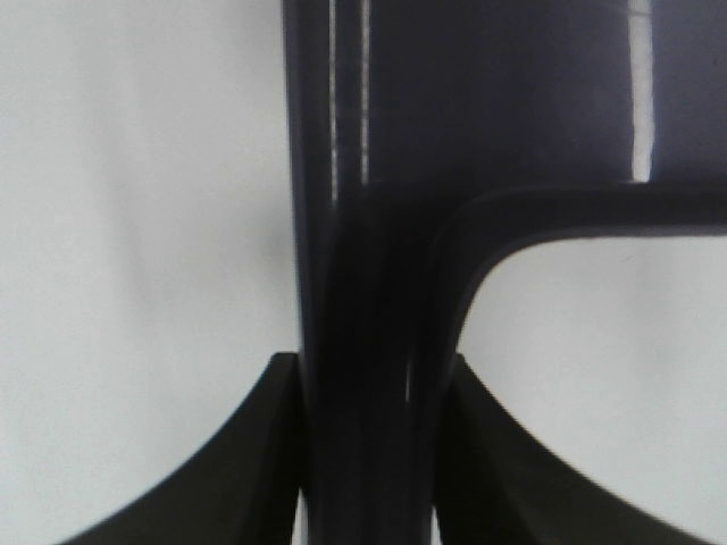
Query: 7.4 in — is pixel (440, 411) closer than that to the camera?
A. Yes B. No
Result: A
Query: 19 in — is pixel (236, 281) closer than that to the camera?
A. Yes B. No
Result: A
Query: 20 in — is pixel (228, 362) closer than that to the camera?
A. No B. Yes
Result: B
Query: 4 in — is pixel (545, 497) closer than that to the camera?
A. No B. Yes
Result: B
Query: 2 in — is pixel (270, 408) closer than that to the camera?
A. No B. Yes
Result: A
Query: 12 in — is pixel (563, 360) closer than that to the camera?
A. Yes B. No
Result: A
